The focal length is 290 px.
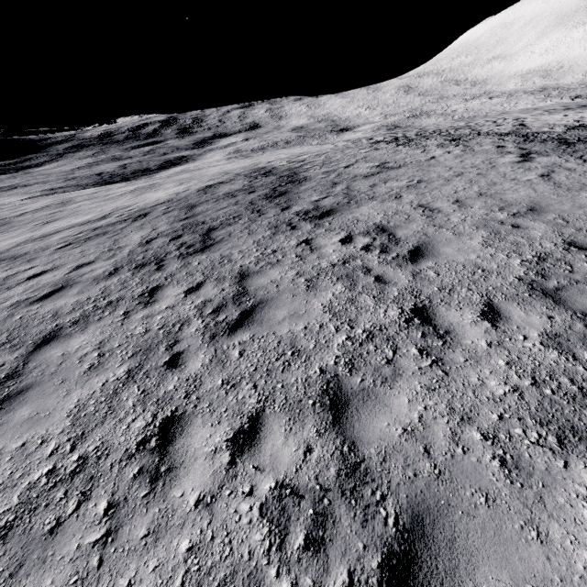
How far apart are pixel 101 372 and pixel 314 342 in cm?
348

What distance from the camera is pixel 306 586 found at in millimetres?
2301

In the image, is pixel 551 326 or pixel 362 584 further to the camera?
pixel 551 326

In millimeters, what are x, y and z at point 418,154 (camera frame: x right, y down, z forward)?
(7478, -8300, 17531)

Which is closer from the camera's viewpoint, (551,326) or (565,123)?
(551,326)

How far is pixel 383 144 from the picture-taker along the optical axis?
24.5 meters

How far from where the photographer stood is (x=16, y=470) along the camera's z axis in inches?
137

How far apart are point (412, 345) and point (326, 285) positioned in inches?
87.8

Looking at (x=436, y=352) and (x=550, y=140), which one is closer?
(x=436, y=352)

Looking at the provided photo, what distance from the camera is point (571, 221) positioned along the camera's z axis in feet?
23.1

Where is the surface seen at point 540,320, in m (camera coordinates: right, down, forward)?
(3.69, 0.40, 4.39)

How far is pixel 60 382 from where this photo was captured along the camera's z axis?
15.4ft

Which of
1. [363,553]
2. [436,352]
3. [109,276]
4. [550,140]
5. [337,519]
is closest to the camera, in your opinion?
[363,553]

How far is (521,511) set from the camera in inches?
99.0

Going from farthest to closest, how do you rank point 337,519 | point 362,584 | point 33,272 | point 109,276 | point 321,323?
1. point 33,272
2. point 109,276
3. point 321,323
4. point 337,519
5. point 362,584

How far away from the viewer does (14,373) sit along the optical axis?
5051 millimetres

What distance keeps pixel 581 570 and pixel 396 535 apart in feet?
4.27

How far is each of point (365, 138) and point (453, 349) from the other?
39.4m

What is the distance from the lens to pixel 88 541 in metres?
2.76

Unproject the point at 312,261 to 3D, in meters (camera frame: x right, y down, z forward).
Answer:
(0.45, -0.76, 7.07)

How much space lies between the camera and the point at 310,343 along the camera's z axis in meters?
4.64

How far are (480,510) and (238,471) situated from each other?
90.0 inches

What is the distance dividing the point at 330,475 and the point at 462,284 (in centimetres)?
420
